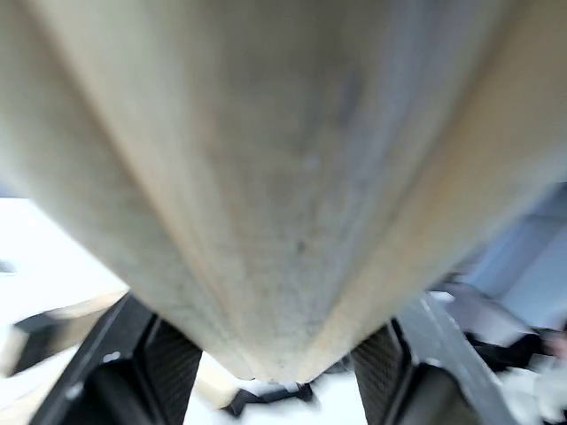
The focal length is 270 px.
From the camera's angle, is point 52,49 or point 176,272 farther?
point 176,272

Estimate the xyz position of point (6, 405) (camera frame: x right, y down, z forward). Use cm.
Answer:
(-21.6, 13.9, 20.0)

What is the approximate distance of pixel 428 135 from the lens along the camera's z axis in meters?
0.036

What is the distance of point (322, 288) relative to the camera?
55mm

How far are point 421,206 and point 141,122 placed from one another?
0.138 ft

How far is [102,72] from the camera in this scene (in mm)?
32

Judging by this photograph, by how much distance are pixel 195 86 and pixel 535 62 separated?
0.134ft

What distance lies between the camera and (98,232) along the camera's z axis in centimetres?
4.5

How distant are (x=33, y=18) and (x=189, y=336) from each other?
0.213 feet

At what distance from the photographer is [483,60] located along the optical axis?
0.032 metres

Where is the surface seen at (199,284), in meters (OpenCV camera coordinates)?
(-0.017, 0.012, 0.055)

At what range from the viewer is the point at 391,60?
3.1 centimetres

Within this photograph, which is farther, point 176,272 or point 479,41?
point 176,272

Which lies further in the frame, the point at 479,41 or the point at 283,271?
the point at 283,271

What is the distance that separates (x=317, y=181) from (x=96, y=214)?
0.035 meters

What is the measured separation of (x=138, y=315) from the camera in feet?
0.200

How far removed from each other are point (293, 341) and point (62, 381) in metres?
0.049

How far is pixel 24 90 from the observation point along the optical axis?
0.032m

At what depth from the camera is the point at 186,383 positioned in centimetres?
6.9

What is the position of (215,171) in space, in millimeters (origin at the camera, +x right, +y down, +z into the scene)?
(-10, -8, 38)

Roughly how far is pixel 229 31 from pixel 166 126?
0.014 meters
